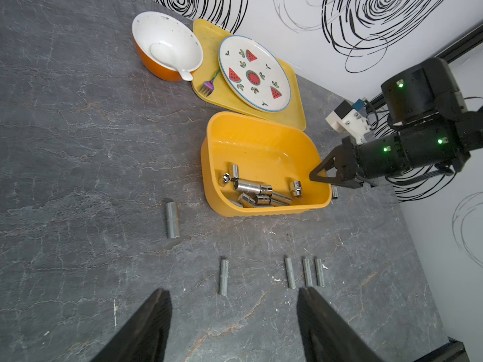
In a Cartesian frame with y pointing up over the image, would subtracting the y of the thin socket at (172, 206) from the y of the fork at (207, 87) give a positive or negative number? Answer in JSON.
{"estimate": "positive"}
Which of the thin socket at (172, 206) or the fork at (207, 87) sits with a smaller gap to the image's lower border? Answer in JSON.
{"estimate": "the thin socket"}
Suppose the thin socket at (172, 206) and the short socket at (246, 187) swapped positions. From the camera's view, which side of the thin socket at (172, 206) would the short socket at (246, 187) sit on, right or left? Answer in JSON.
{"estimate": "left"}
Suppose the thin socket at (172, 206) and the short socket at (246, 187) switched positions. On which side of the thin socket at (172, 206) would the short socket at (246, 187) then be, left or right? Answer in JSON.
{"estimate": "left"}
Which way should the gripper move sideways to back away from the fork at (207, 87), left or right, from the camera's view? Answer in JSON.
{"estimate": "right"}
